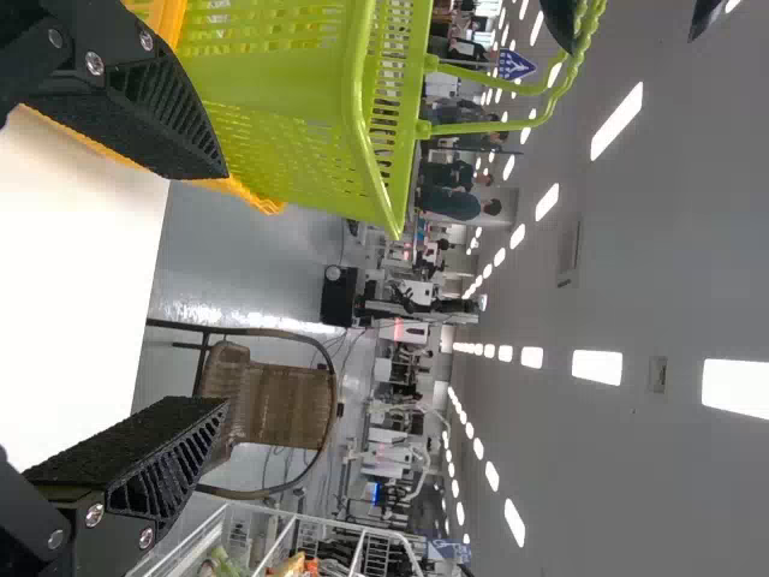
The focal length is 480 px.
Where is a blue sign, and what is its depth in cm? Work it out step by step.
Pixel: (513, 66)
Endpoints: (499, 63), (536, 68)
Size in pixels = sqrt((536 - 499)^2 + (68 - 63)^2) = 37 px
Physical size: about 48.7 cm
Depth = focal length * physical size / size in pixels = 480 * 48.7 / 37 = 631.8 cm
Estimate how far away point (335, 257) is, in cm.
504.7
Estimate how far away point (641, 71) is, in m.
4.370
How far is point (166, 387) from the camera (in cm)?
201.2
